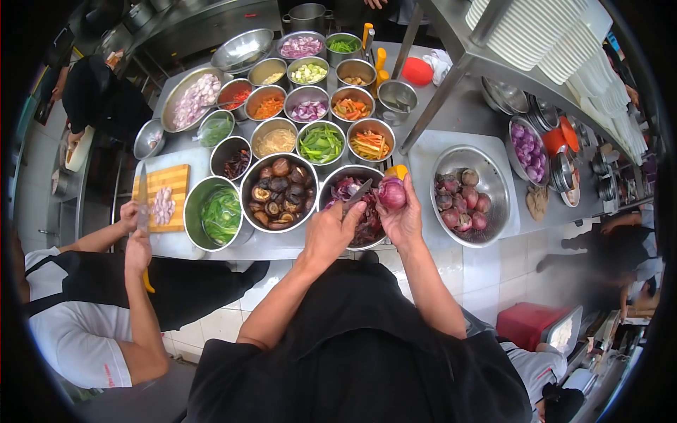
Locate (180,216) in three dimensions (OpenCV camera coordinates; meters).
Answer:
(-0.468, 0.030, 0.508)

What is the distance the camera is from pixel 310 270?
0.342 m

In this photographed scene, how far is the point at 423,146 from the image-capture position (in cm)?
60.3

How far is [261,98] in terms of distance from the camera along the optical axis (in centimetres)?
58.8

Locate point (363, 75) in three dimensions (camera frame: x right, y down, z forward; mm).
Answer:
(81, -440, 631)

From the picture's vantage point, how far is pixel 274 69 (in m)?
0.609

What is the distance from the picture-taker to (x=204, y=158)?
55.0 cm

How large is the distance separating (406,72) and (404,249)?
650 mm

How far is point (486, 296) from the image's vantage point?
49.36 inches

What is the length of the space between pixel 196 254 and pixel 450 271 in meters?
1.488

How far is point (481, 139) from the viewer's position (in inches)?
23.17

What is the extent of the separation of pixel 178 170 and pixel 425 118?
703 mm

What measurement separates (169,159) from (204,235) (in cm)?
32.6

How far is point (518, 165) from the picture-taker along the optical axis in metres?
0.531

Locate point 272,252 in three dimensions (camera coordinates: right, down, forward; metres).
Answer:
(-0.180, 0.125, 0.556)

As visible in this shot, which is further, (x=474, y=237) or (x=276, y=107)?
(x=276, y=107)

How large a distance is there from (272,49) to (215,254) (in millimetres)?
678

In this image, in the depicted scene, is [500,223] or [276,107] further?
[276,107]

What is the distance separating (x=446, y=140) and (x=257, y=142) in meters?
0.554

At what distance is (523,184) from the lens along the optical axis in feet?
2.158
